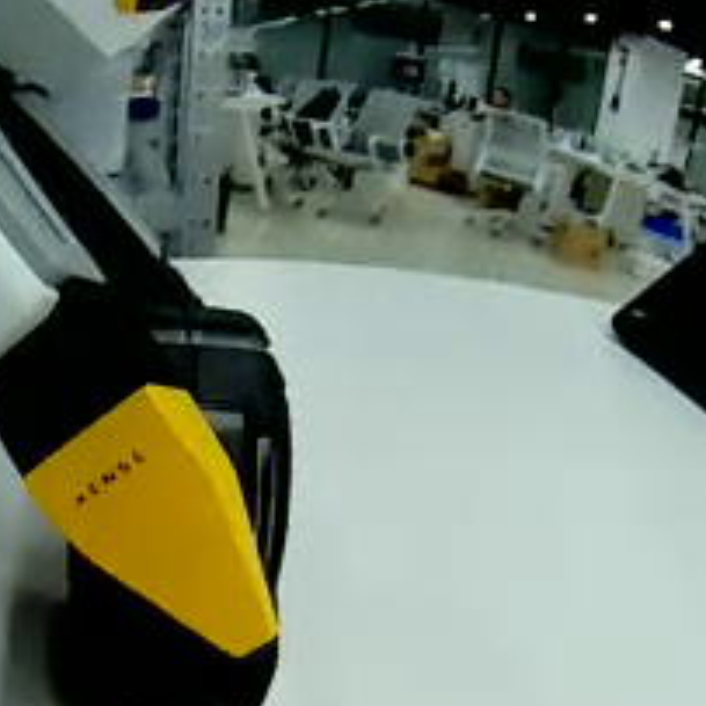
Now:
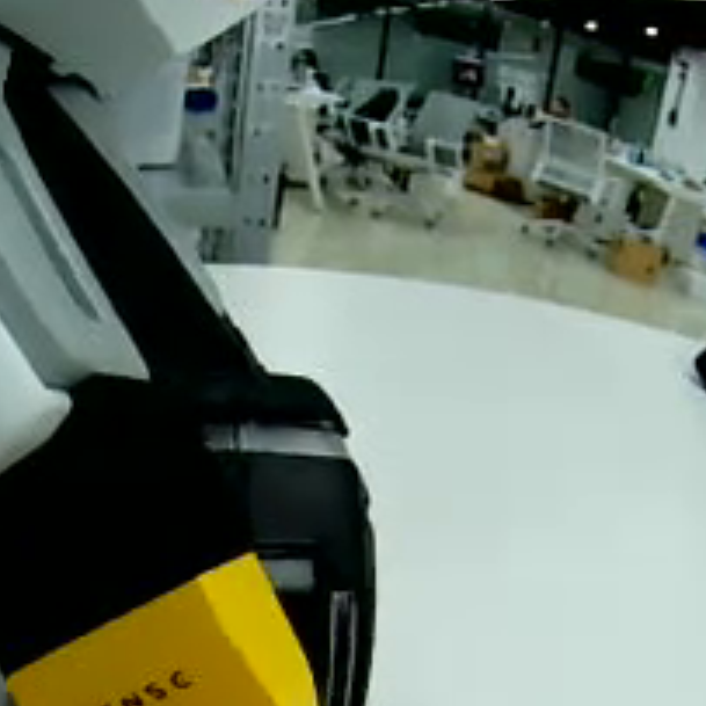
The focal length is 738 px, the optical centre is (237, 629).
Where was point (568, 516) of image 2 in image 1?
[484, 449]
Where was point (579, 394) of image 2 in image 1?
[499, 353]
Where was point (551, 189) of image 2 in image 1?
[494, 179]
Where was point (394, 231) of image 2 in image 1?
[340, 228]
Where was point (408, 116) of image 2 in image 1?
[350, 115]
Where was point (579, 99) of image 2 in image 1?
[520, 89]
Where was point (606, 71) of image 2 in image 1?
[547, 60]
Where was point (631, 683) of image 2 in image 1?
[541, 576]
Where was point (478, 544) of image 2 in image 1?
[401, 472]
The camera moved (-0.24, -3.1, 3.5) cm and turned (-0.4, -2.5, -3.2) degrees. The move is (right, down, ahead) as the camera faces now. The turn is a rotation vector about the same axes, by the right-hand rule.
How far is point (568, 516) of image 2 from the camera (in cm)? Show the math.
In image 1: (484, 449)
Lens distortion: too large to triangulate
Estimated depth: about 26.6 cm
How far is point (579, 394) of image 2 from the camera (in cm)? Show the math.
In image 1: (499, 353)
Lens distortion: too large to triangulate
Estimated depth: about 35.6 cm
